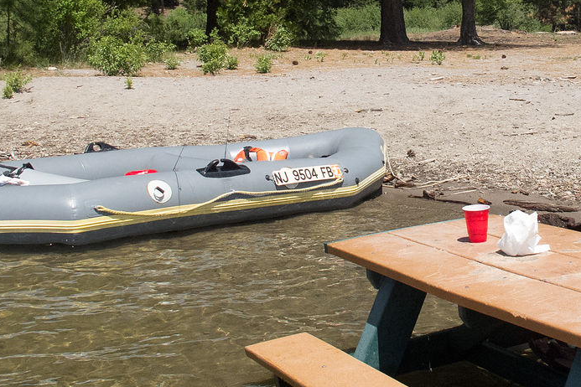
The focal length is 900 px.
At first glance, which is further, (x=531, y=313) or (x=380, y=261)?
(x=380, y=261)

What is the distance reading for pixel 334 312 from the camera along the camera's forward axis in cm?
557

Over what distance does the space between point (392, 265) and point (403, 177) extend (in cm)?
596

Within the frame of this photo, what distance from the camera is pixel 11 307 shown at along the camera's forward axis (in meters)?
6.05

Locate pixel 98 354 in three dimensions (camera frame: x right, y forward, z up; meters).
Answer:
(-1.02, 5.04, -0.87)

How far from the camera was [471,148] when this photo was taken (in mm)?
9992

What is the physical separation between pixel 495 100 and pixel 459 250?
9.02m

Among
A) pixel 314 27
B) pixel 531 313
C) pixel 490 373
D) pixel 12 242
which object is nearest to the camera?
pixel 531 313

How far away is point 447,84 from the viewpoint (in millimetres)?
14599

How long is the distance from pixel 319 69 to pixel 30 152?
7824 millimetres

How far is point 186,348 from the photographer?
16.7 feet

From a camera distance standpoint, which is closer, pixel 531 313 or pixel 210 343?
pixel 531 313

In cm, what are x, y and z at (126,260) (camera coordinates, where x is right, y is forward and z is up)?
(-125, 716, -51)

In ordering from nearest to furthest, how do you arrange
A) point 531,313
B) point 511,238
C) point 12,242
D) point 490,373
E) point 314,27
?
point 531,313 < point 511,238 < point 490,373 < point 12,242 < point 314,27

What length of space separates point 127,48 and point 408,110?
7.54 m

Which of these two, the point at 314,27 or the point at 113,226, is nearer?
the point at 113,226

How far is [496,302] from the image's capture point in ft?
9.94

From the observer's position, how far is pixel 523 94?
13.0m

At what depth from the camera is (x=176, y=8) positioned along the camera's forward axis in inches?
1262

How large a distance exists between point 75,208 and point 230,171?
1.38 m

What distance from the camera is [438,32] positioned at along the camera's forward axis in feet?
109

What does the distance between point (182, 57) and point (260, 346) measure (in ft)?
58.5

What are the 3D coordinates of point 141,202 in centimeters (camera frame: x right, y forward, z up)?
(-122, 768, -7)
